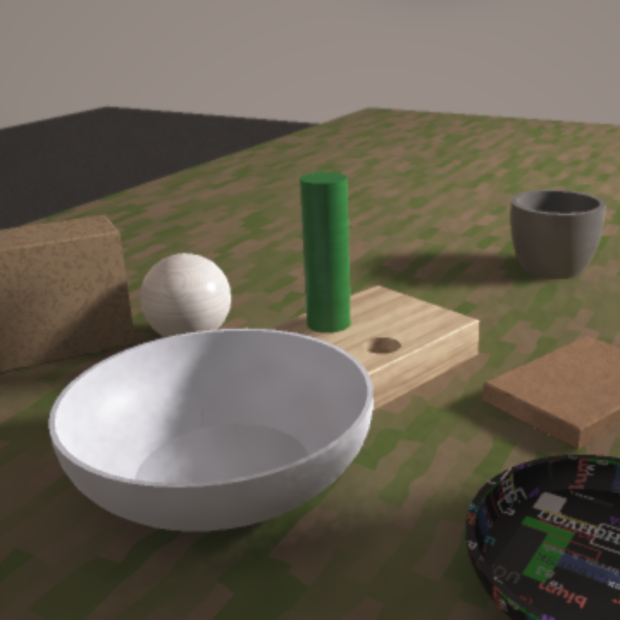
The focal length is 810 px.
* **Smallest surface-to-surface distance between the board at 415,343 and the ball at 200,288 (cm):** 2.9 cm
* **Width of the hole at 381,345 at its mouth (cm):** 1.7 cm
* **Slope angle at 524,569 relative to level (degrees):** 0°
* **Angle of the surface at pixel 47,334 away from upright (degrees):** 0°
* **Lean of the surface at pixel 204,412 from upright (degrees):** 56°
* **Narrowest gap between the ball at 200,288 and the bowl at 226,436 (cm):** 4.7 cm
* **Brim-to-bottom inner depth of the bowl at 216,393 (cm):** 3.1 cm
